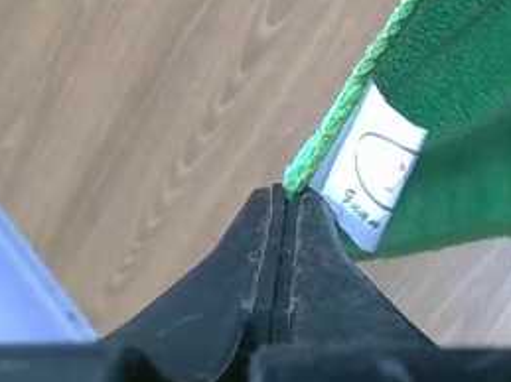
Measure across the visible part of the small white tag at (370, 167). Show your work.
Actual span ~ 1.5 cm
Edges: (335, 147), (404, 187)
Span in pixels = sqrt((404 - 335)**2 + (187 - 147)**2) = 80 px
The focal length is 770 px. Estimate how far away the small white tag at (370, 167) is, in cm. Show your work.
Distance = focal length * actual span / span in pixels = 770 * 1.5 / 80 = 14.4 cm
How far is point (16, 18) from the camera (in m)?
0.643
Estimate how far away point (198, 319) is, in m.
0.084
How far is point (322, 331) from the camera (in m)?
0.080
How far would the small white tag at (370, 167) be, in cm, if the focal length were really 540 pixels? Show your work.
Distance = focal length * actual span / span in pixels = 540 * 1.5 / 80 = 10.1 cm
